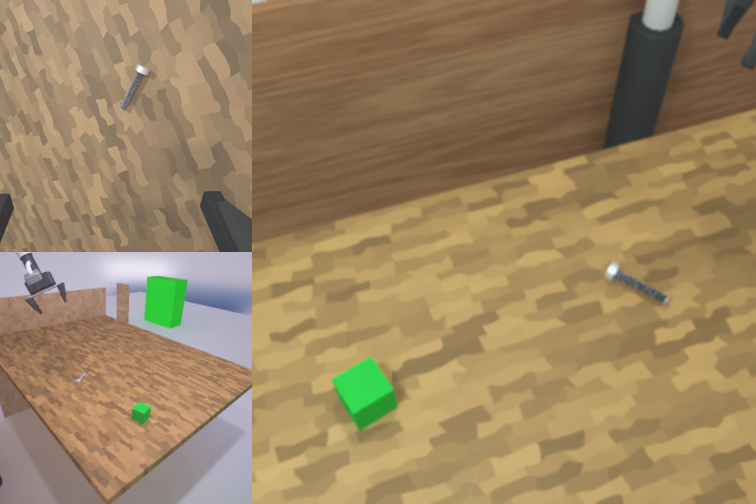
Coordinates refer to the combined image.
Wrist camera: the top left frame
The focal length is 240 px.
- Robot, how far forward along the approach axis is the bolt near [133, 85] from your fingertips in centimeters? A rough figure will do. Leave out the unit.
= 29
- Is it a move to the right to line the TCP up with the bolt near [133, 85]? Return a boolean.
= true
